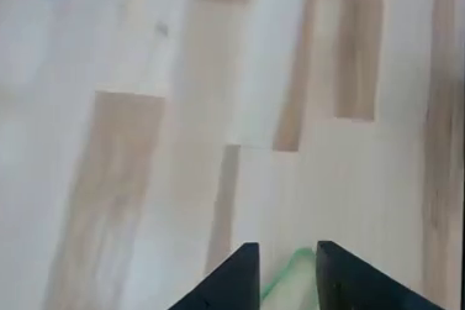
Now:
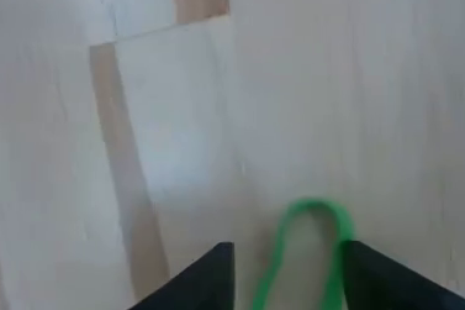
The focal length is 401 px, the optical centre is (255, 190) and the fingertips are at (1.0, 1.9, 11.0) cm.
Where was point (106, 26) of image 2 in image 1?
[237, 135]
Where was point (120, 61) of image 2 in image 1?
[240, 158]
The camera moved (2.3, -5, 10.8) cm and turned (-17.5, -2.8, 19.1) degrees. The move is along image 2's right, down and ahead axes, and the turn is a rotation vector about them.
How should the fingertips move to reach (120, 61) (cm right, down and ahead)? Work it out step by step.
Match in image 1: (240, 158)
Lens distortion: small
Corrected for the turn = (240, 158) rotated by (17.5, 2.8, -19.1) degrees = (227, 34)
Disparity in x = 227 − 120 = 107 px
Pixels from centre = 227 − 255 = -28 px
Depth = (focal length × move right − pixels from centre × move ahead) ÷ disparity = (401 × 2.3 − (-28) × 10.8) ÷ 107 = (922.3 − (-302.4)) ÷ 107 = 1224.7 ÷ 107 = 11.4 cm
Right of the camera = (x − centre x) × depth ÷ focal length = (120 − 255) × 11.4 ÷ 401 = -3.8 cm
Down from the camera = (y − centre y) × depth ÷ focal length = (61 − 190) × 11.4 ÷ 401 = -3.7 cm
Offset = (right, down, depth) − fingertips = (-3.8, -3.7, 11.4) − (1.0, 1.9, 11.0) = (-4.8, -5.6, 0.4) cm
If I closed now, would that point be between the fingertips? no
